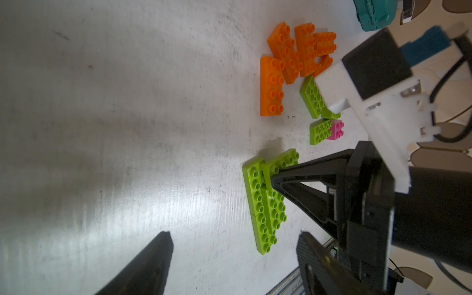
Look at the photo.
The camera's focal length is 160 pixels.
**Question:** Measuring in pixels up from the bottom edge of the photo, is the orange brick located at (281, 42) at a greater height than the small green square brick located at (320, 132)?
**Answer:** yes

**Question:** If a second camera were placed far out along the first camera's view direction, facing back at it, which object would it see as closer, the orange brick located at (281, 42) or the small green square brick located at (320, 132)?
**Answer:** the small green square brick

